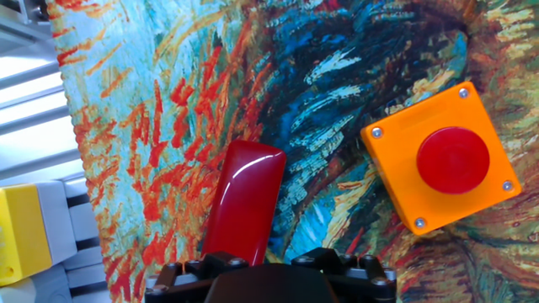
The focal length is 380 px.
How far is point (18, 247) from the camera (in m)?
0.280
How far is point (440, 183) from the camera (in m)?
0.224
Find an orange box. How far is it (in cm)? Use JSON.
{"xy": [431, 207], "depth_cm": 24.4}
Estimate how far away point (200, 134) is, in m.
0.327
